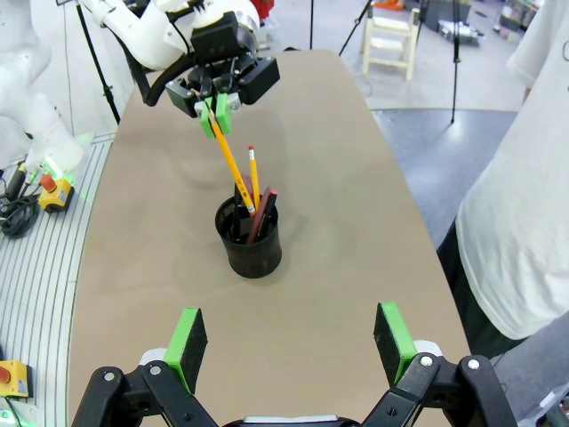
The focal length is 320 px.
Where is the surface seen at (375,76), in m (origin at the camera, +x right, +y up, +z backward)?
(0.757, 1.225, -2.436)

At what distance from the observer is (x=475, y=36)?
2.802 meters

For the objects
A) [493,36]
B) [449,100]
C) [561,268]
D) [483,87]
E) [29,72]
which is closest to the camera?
[561,268]

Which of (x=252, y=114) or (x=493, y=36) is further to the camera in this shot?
(x=493, y=36)

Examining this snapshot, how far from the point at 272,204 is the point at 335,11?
3.962m

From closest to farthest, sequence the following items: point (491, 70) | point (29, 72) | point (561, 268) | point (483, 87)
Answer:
point (561, 268) < point (29, 72) < point (483, 87) < point (491, 70)

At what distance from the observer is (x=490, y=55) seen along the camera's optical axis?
2865 mm

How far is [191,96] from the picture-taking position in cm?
31.4

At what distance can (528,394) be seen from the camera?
1.027 meters

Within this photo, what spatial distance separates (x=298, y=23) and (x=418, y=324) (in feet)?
11.660

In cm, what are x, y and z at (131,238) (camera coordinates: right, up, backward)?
(-26.6, -2.7, -51.7)

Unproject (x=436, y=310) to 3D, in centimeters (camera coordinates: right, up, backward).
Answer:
(22.3, -12.9, -42.7)

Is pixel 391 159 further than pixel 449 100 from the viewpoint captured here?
No

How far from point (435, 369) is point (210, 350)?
380 millimetres

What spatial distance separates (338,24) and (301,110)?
10.240 feet

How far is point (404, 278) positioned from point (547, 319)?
1.040 feet

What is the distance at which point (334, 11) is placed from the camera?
3.355 meters

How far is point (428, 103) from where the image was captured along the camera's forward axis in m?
2.216

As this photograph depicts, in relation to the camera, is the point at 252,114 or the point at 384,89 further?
the point at 384,89

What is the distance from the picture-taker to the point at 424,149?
1937 millimetres

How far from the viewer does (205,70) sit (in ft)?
1.083

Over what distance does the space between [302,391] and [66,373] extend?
487 mm

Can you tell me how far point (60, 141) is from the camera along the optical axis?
73.7 centimetres
